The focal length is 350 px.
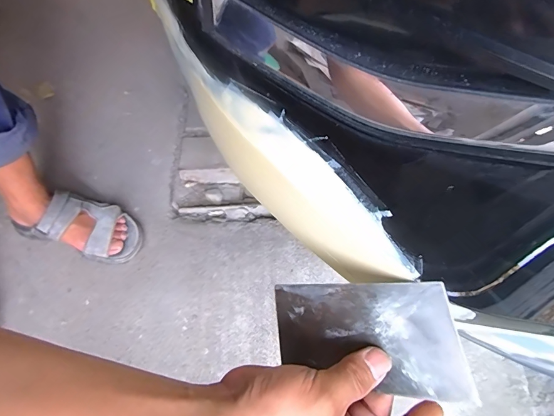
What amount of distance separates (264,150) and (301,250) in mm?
433

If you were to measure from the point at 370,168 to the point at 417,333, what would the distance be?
0.369 feet

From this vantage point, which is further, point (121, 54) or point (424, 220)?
point (121, 54)

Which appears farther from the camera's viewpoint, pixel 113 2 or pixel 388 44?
pixel 113 2

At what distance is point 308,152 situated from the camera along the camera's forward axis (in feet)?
0.836

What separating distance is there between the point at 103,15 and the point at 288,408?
4.534 feet

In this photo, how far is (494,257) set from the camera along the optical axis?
0.209 metres

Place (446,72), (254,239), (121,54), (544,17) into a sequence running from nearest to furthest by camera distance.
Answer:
(544,17), (446,72), (254,239), (121,54)

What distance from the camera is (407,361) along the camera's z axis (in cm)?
23.1

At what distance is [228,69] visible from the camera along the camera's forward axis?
279 mm

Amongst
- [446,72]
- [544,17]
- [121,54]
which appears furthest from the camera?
[121,54]

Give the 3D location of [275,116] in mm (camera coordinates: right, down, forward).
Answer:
(-1, -68, 264)

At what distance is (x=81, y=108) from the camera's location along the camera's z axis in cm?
88.6

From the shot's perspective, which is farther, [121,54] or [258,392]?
[121,54]

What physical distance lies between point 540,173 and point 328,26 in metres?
0.152

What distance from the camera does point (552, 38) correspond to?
0.534ft

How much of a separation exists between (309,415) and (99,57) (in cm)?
111.8

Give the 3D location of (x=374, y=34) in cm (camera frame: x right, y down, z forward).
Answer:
(5.8, -10.4, 21.2)

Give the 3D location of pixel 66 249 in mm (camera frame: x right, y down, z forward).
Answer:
(-407, 80, 687)

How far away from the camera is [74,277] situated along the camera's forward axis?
2.115ft

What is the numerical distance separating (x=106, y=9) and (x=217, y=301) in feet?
3.747

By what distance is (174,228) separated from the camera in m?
0.715

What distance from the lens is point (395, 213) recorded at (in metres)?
0.233
